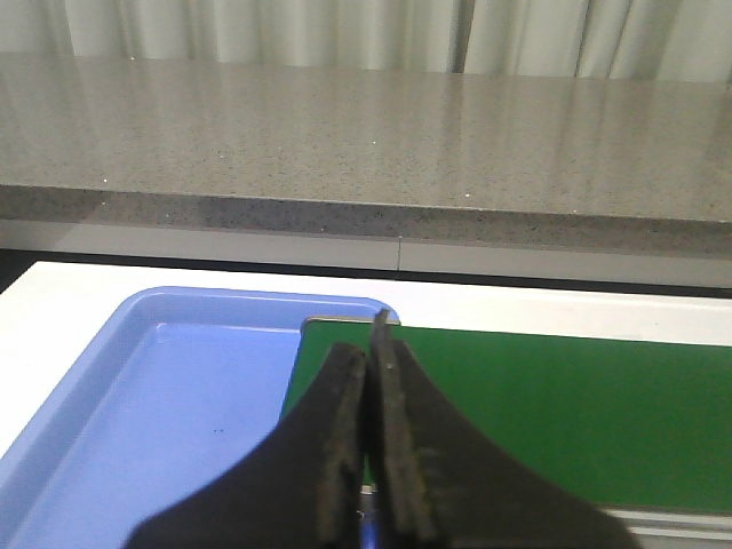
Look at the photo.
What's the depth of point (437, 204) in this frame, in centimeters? Roughly 58.4 cm from the viewpoint.
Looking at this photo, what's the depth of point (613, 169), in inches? Somewhere near 26.7 in.
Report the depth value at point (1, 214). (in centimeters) I'd say 61.6 cm.
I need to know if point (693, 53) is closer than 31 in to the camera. Nope.
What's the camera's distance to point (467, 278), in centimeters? It's roughly 63.3 cm from the lens.
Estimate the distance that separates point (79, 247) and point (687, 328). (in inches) ~25.7 in
